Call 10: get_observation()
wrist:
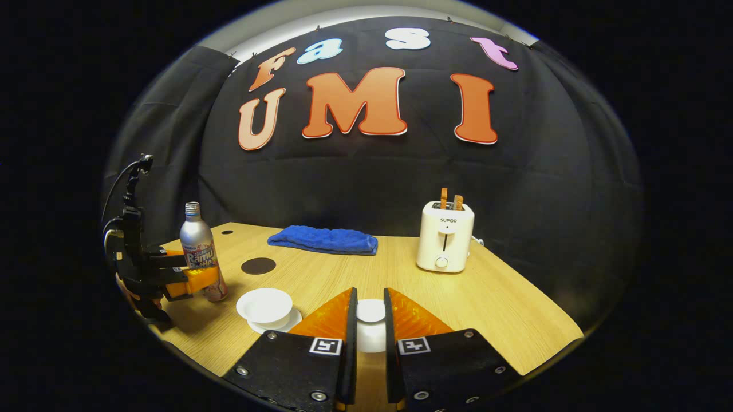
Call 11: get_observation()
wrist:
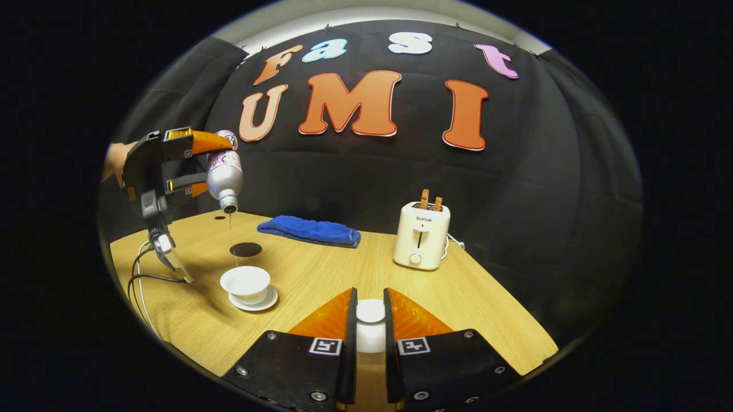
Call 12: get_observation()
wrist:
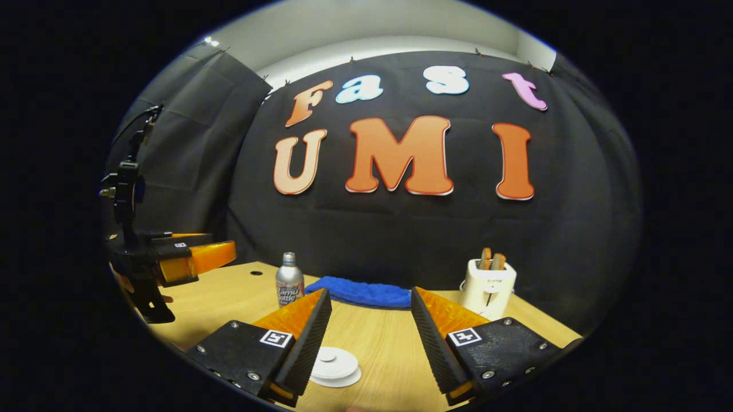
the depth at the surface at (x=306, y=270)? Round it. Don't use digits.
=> seventy centimetres
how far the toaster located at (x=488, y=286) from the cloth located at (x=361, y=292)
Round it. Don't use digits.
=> thirty-six centimetres
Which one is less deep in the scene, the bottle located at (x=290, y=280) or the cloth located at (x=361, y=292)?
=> the bottle
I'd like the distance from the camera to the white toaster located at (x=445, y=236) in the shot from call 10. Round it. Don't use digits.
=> thirty-six centimetres
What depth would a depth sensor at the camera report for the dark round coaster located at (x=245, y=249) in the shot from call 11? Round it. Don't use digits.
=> forty-two centimetres
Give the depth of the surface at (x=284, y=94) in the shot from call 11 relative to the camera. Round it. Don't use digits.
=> fifty-seven centimetres
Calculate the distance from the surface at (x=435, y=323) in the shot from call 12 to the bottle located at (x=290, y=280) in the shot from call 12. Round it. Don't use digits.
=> twenty-nine centimetres
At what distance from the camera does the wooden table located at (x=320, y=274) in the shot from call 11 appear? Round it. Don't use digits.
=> thirty-eight centimetres
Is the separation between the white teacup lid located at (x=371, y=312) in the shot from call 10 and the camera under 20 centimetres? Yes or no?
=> yes
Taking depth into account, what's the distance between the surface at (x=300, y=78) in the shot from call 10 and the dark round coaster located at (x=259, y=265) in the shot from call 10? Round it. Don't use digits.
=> seventy-eight centimetres
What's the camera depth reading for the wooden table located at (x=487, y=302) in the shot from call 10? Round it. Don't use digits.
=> twenty-five centimetres
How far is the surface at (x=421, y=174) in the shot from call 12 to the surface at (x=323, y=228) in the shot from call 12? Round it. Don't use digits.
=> forty-one centimetres
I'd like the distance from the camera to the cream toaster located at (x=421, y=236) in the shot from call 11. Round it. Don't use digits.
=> forty centimetres
